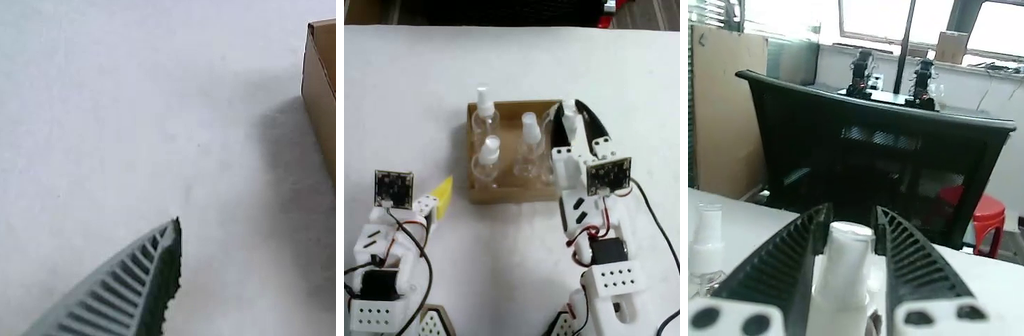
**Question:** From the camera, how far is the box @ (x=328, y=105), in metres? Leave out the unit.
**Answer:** 0.232

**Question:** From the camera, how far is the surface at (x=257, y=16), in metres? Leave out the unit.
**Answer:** 0.355

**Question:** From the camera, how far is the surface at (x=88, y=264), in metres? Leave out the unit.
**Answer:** 0.247

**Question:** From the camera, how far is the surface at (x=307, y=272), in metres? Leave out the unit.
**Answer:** 0.220

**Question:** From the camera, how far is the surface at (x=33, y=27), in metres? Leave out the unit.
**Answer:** 0.395

